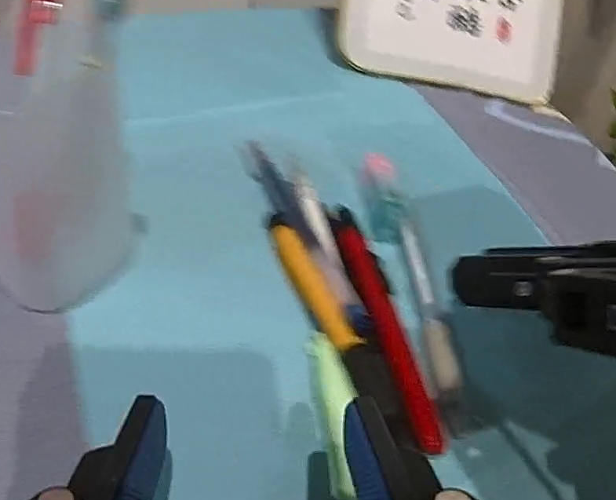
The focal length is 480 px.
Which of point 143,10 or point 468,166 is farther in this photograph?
point 143,10

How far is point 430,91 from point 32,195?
0.30 m

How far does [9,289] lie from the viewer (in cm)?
17.0

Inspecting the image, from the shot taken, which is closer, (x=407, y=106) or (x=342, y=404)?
(x=342, y=404)

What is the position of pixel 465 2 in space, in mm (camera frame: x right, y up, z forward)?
(130, 199, 336)

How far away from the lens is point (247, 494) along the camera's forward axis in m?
0.14

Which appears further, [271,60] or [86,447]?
[271,60]

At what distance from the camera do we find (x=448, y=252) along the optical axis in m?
0.24

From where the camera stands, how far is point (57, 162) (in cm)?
13.6

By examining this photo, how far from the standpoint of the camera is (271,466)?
0.497ft

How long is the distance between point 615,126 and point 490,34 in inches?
13.02

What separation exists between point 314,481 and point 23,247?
13.1 cm

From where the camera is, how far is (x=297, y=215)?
0.22m

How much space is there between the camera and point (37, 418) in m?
0.15

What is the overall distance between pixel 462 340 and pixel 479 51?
0.26 metres

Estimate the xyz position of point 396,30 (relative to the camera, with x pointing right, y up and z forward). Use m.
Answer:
(0.071, 0.170, 0.341)

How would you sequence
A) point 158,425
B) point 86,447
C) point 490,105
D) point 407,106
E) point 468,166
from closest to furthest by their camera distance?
point 158,425 < point 86,447 < point 468,166 < point 407,106 < point 490,105

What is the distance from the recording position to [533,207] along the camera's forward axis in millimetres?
278

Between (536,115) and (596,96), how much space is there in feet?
1.82

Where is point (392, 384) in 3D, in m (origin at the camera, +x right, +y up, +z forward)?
(0.031, -0.048, 0.168)

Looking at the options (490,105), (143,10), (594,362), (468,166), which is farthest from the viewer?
(143,10)

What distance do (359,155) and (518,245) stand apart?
10.5cm

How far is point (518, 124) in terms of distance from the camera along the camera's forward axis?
350mm
